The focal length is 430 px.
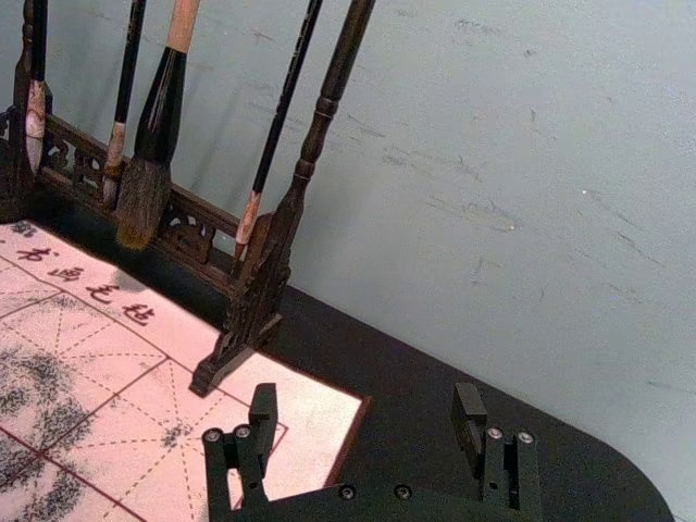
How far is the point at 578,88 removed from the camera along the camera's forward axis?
327 mm

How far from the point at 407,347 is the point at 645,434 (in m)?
0.232

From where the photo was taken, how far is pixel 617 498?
1.121ft

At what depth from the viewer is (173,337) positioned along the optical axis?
326mm

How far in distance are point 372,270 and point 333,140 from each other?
0.421 feet

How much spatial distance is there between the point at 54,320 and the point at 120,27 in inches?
11.95

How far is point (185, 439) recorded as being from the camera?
258mm

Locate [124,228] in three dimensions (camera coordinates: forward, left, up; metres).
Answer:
(0.304, 0.158, 0.023)

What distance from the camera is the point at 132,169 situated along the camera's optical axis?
284 mm

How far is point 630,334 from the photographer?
37.0 cm

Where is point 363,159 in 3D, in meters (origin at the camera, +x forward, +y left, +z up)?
(0.391, -0.017, 0.093)

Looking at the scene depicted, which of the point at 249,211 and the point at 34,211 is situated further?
the point at 34,211

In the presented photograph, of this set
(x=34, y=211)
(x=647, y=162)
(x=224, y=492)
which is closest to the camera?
(x=224, y=492)

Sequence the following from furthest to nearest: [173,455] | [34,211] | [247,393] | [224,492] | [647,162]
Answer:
[34,211], [647,162], [247,393], [173,455], [224,492]

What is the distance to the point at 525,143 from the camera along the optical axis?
0.349 m

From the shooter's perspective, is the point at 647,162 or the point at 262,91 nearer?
the point at 647,162

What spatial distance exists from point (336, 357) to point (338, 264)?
0.097 m

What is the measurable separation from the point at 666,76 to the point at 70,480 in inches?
18.00

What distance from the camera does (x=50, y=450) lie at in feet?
0.739

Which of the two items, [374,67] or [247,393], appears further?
[374,67]

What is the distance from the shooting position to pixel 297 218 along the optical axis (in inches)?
11.09

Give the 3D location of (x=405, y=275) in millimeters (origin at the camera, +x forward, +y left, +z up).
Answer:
(413, -57, -14)

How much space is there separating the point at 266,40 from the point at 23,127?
214 millimetres
